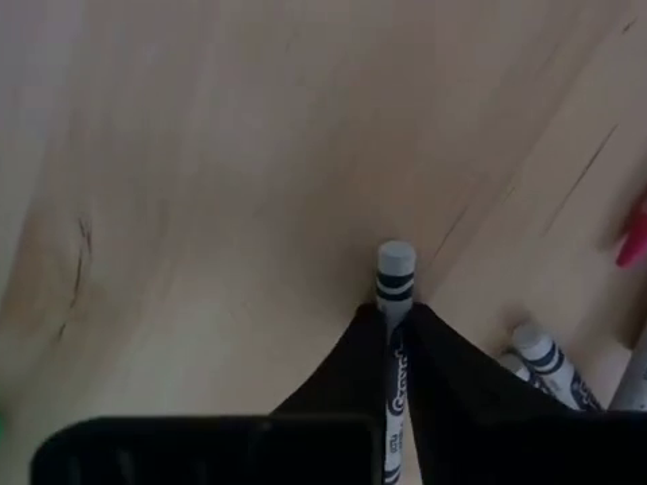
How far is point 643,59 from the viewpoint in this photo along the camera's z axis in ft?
0.274

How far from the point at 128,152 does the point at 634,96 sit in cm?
10.5

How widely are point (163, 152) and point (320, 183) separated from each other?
33 mm

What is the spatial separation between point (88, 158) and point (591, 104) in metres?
0.104

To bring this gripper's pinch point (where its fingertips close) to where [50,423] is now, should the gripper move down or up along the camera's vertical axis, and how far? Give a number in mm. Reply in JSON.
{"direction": "down", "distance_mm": 29}

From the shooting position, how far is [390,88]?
0.087 metres

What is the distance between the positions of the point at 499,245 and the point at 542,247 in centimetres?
1.0

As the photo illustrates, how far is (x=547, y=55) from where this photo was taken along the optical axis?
8.4 centimetres

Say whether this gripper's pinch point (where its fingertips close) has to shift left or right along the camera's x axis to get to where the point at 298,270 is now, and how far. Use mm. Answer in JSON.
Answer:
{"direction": "left", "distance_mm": 24}

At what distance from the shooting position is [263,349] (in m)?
0.110

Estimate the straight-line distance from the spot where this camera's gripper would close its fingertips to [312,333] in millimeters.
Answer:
21

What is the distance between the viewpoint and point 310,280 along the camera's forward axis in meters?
0.103

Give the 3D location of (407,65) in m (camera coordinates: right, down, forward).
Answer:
(0.017, -0.035, 0.085)

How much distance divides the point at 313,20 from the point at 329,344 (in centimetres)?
7.2

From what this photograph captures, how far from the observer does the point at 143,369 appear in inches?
4.44

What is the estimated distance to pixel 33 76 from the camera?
87mm

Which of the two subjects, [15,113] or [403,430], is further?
[403,430]

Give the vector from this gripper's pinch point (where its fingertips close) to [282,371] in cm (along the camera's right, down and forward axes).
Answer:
(-2.8, 1.4, 0.5)

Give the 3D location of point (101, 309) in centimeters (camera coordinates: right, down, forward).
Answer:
(-5.2, 1.6, 10.6)

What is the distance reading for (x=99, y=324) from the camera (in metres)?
0.108

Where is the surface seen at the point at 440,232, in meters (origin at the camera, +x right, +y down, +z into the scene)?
(0.026, -0.002, 0.098)

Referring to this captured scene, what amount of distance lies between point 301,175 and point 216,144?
18 millimetres

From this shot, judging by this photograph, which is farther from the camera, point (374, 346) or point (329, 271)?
point (329, 271)

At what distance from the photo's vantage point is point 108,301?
105 millimetres

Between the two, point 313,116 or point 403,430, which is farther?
point 403,430
